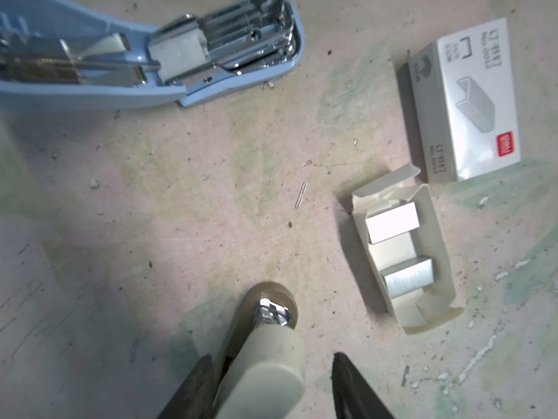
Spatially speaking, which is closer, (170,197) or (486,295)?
(170,197)

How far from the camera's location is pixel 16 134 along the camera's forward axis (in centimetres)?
10.1

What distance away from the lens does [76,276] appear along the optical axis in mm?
107

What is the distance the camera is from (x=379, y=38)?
11.3 cm

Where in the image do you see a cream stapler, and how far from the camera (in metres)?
(273,384), 0.071 metres

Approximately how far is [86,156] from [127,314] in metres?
0.071

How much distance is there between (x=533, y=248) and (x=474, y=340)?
56 millimetres

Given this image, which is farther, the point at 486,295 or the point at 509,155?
the point at 486,295

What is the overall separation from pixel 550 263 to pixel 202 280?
7.39 inches

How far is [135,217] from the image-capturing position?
10.8cm

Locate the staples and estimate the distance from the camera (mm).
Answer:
(409, 278), 119 mm

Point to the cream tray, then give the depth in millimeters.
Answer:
[434, 232], 114 millimeters

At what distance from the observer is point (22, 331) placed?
106mm

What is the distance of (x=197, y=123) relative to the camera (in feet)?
0.354

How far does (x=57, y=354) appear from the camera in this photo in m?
0.109

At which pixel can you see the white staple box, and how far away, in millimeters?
(472,101), 103 millimeters

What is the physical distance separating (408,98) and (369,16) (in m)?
0.038

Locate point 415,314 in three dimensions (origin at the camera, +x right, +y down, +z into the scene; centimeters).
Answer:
(7.3, 5.3, 12.4)

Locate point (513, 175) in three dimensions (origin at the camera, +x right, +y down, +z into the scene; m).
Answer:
(0.119, -0.016, 0.125)

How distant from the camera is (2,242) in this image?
10.3 centimetres
